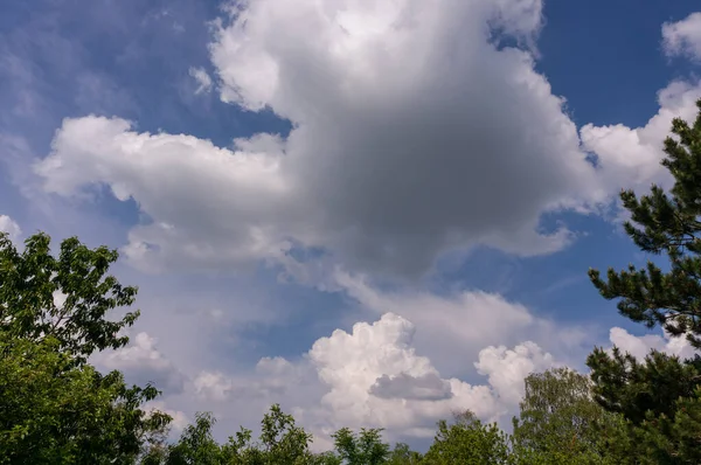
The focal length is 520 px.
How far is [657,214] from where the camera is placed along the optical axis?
21812mm

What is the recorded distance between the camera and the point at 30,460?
58.7ft

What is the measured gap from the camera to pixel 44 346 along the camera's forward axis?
66.5 ft

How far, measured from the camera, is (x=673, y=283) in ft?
66.5

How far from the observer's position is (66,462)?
18.7 meters

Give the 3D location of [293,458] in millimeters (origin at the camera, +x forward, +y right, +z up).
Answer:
(25234, -2733, -10905)

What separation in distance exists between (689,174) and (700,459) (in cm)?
1044

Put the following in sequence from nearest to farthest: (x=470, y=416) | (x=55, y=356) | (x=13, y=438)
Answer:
(x=13, y=438)
(x=55, y=356)
(x=470, y=416)

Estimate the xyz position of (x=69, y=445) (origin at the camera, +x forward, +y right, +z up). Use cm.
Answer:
(1978, -1062, -806)

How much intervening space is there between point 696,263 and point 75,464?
25.9 metres

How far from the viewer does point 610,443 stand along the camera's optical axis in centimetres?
1945

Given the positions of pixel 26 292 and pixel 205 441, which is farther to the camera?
pixel 205 441

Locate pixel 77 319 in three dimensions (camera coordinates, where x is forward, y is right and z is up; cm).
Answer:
(2580, -1345, -429)

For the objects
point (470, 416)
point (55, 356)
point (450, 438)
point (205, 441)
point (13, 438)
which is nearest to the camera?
point (13, 438)

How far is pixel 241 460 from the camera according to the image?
24844mm

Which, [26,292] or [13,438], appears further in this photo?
[26,292]

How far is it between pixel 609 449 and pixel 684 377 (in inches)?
151

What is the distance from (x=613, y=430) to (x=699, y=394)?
419 cm

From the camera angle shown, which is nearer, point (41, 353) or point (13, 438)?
point (13, 438)

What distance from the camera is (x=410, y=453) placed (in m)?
29.0

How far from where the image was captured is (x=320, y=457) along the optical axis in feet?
89.0

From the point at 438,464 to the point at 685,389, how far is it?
9.91 m

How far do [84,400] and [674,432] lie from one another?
21110mm
